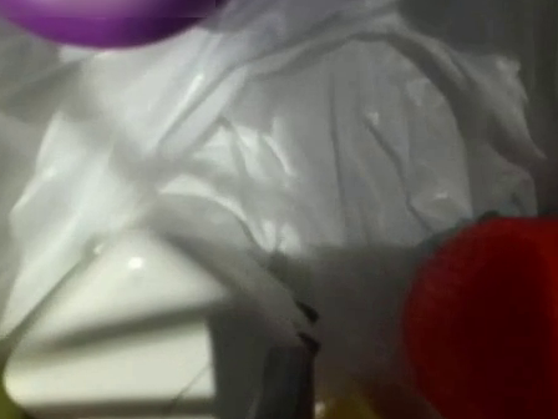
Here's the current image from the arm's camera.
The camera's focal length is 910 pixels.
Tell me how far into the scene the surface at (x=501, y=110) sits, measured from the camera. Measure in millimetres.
The surface at (x=501, y=110) is at a depth of 173 millimetres.
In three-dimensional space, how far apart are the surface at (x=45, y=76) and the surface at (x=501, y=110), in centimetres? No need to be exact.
The Euclidean distance from the surface at (x=45, y=76) to the surface at (x=501, y=110) measures 9 centimetres.
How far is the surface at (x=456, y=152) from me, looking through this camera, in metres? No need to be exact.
Looking through the camera, the surface at (x=456, y=152) is about 0.18 metres away.
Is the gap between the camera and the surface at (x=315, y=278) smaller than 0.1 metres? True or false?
false
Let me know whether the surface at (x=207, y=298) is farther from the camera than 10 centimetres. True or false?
true
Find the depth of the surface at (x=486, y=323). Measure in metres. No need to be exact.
In this image, the depth of the surface at (x=486, y=323) is roughly 0.16 metres.
